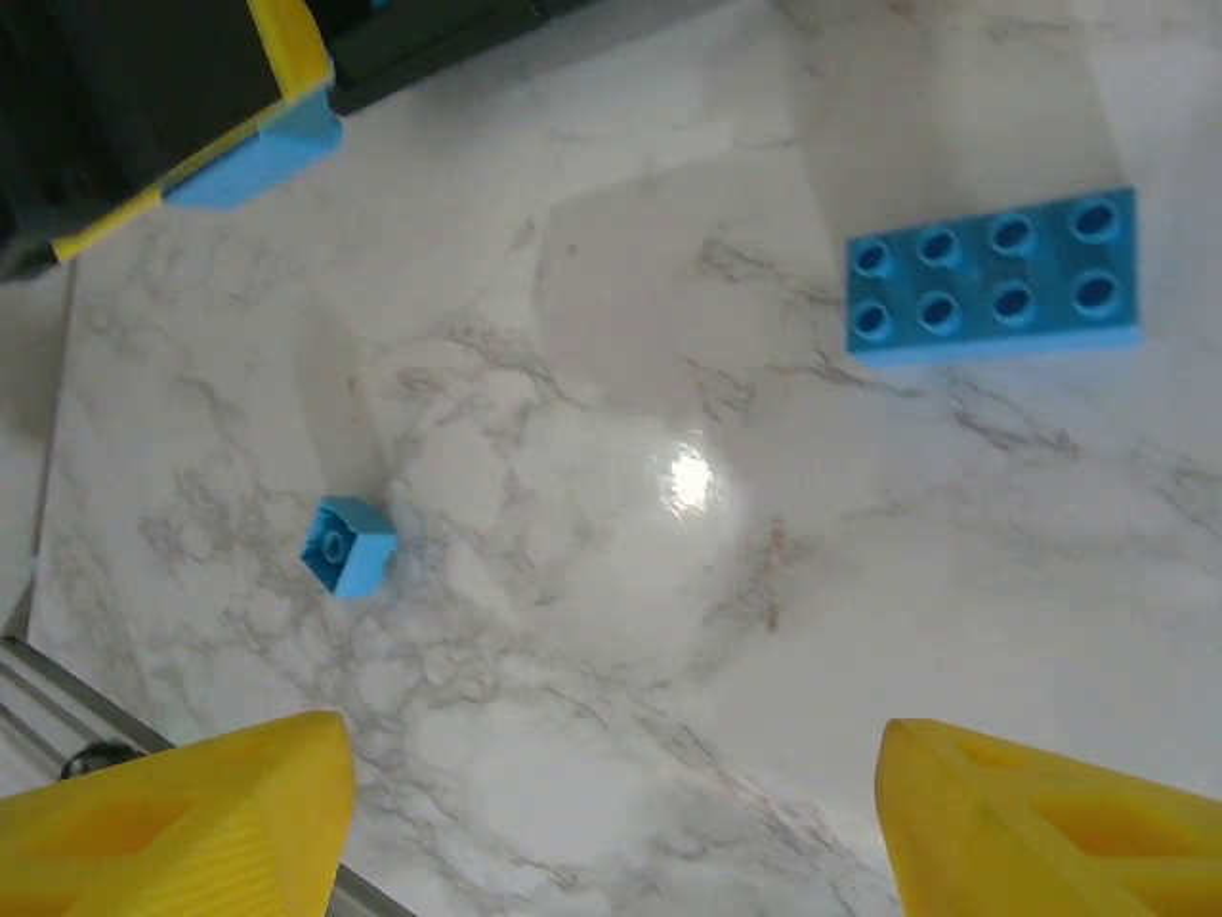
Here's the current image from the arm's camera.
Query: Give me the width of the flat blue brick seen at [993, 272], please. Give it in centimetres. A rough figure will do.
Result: ~3cm
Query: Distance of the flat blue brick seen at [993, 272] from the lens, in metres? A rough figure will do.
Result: ~0.18m
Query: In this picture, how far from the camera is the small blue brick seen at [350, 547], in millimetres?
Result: ~307mm
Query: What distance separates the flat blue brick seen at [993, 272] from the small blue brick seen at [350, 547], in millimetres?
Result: ~250mm
